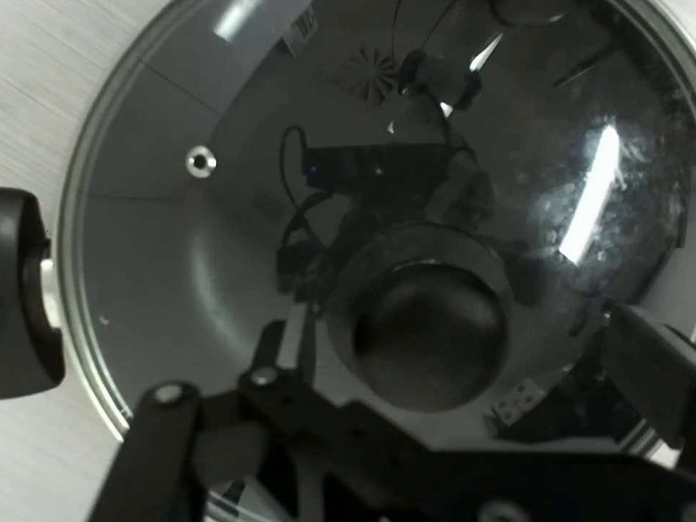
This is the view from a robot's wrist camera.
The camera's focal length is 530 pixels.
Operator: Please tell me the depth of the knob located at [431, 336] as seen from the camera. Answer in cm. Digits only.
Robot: 15.2
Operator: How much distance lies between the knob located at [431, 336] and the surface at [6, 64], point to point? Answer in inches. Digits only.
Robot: 10.7
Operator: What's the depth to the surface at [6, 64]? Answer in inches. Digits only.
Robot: 11.2
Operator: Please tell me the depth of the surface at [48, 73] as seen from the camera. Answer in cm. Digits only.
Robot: 28.4
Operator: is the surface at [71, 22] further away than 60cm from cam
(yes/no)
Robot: No.
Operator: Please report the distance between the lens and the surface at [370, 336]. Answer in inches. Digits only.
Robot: 6.1
